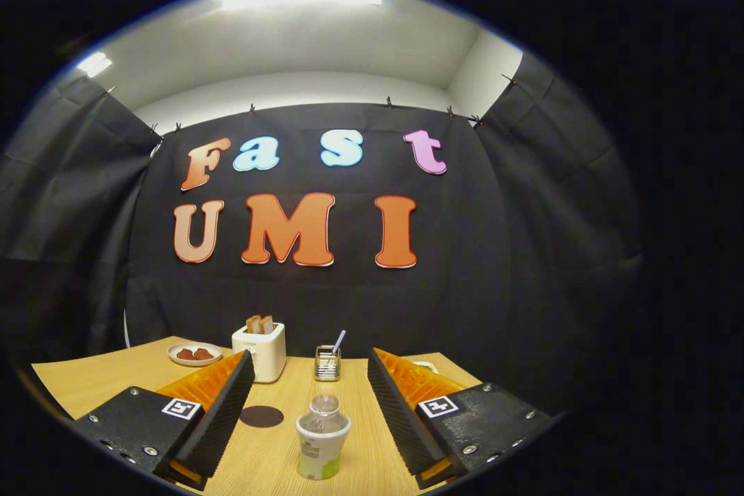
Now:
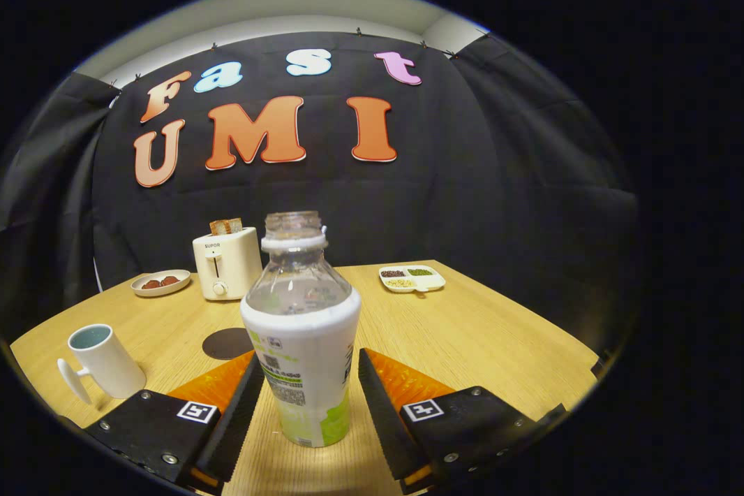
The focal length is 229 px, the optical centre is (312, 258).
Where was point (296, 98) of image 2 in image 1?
[329, 197]
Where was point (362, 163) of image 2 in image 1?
[384, 269]
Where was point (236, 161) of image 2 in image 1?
[270, 258]
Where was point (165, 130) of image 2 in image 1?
[204, 207]
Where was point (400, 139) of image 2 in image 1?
[421, 241]
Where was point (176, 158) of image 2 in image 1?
[215, 241]
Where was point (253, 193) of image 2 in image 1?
[284, 290]
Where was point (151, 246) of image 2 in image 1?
[183, 315]
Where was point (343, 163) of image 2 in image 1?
[367, 269]
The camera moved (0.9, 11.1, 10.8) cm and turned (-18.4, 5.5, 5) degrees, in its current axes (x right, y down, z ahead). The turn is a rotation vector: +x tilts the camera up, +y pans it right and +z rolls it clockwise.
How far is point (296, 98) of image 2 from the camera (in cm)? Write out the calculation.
Same point in image 1: (329, 197)
Lens distortion: too large to triangulate
Depth ≈ 57.4 cm
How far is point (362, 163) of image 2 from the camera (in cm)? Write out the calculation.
Same point in image 1: (384, 269)
Lens distortion: too large to triangulate
Depth ≈ 62.2 cm
